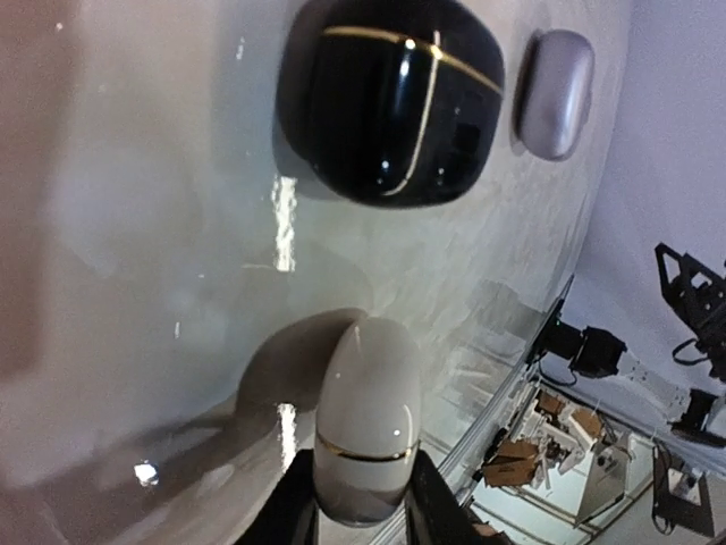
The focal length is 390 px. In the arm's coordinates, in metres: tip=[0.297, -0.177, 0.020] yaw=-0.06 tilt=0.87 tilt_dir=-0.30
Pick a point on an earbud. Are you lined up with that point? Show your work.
Earbud: at (369, 408)
Spot straight below the gripper: (298, 416)
Gap right in the image ≈ -0.002 m
Gap up in the image ≈ 0.033 m
Image right, in the arm's axes = (cos(yaw), sin(yaw)) = (cos(-0.06), sin(-0.06)) = (0.998, -0.060)
Image up, in the arm's axes = (-sin(yaw), cos(yaw)) = (0.060, 0.998)
Move = gap right · image right + gap up · image up = -0.002 · (0.998, -0.060) + 0.033 · (0.060, 0.998) = (0.000, 0.033) m
Goal = tip + move = (0.297, -0.177) + (0.000, 0.033) = (0.297, -0.144) m
Length of the move = √(0.000² + 0.033²) = 0.033 m
Lined up (within 0.02 m)? 0.033 ≥ 0.02, so no
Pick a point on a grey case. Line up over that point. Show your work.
Grey case: at (558, 87)
Spot straight below the gripper: (298, 416)
Gap right in the image ≈ 0.133 m
Gap up in the image ≈ 0.080 m
Image right, in the arm's axes = (cos(yaw), sin(yaw)) = (cos(-0.06), sin(-0.06)) = (0.998, -0.060)
Image up, in the arm's axes = (-sin(yaw), cos(yaw)) = (0.060, 0.998)
Move = gap right · image right + gap up · image up = 0.133 · (0.998, -0.060) + 0.080 · (0.060, 0.998) = (0.138, 0.072) m
Goal = tip + move = (0.297, -0.177) + (0.138, 0.072) = (0.435, -0.105) m
Length of the move = √(0.138² + 0.072²) = 0.156 m
Already lined up (within 0.02 m)? 0.156 ≥ 0.02, so no
